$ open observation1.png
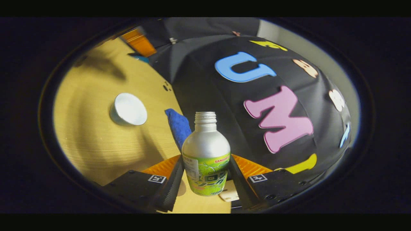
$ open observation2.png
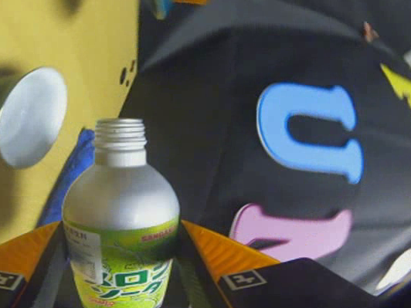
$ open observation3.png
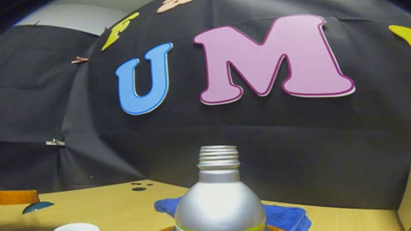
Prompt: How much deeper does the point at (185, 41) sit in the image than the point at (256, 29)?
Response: Estimated 113 mm.

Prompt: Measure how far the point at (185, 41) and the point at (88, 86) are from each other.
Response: The distance is about 604 mm.

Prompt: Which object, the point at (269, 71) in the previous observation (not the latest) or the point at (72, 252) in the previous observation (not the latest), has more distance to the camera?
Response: That's the point at (269, 71) in the previous observation (not the latest).

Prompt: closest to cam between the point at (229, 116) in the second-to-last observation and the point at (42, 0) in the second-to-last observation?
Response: It looks like the point at (42, 0) in the second-to-last observation is nearer.

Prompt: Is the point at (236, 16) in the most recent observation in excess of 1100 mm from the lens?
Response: no

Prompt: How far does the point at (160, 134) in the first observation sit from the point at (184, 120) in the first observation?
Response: It's about 164 mm.

